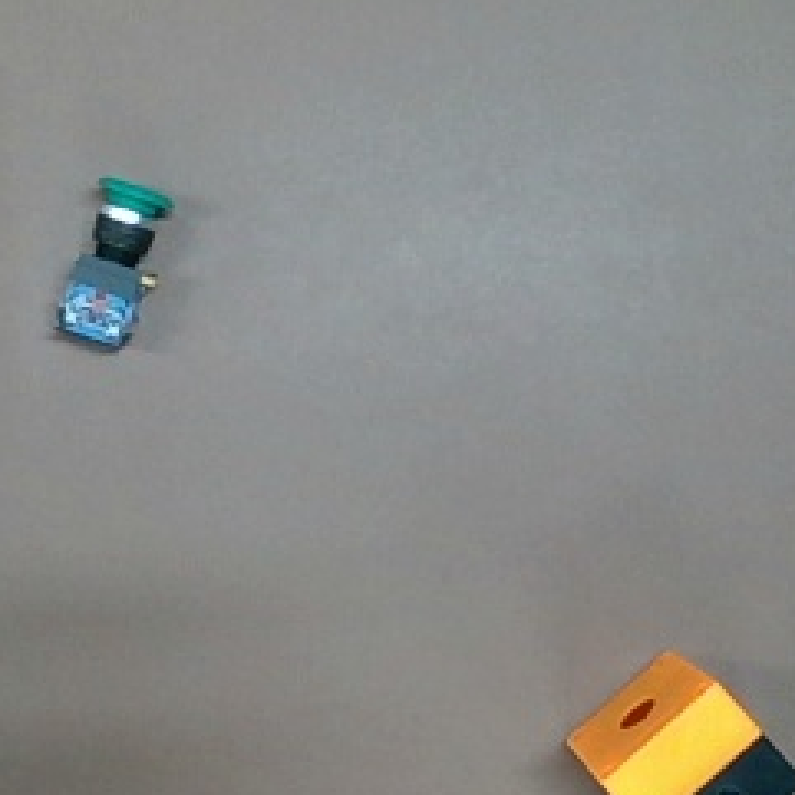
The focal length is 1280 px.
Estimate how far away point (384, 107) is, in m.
0.636
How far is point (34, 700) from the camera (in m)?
0.666
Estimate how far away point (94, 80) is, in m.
0.636
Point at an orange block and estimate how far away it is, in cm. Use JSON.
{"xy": [671, 730], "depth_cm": 58.8}
